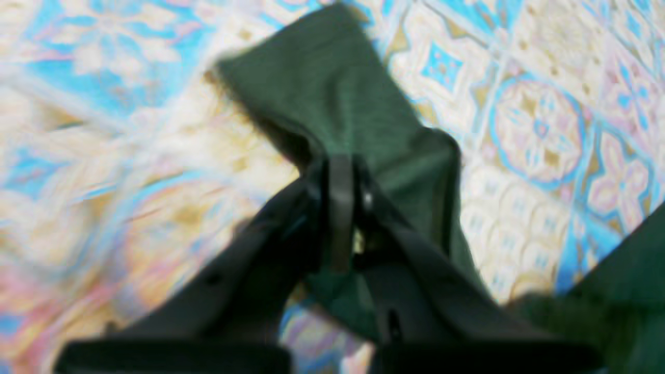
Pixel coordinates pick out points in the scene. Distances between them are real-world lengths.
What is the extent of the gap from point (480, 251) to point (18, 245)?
0.259 meters

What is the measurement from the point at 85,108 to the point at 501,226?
10.36 inches

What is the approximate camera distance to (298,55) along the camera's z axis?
172mm

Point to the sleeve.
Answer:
[332,88]

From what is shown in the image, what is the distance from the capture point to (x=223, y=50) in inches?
6.61

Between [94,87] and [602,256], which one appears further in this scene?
[602,256]

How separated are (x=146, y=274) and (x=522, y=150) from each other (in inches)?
10.24

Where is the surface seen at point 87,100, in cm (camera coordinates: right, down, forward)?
(-13.2, -4.7, 14.6)

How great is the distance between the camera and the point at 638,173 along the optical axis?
24.2 cm

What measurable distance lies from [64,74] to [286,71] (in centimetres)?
11.5

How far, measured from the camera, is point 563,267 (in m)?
0.209

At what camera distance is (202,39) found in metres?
0.166

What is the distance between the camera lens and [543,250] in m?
0.206

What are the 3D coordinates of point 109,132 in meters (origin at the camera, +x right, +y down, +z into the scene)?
(-0.120, -0.030, 0.147)

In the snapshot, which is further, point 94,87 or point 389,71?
point 389,71

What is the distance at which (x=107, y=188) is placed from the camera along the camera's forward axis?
5.67 inches

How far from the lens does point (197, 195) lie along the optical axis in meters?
0.154
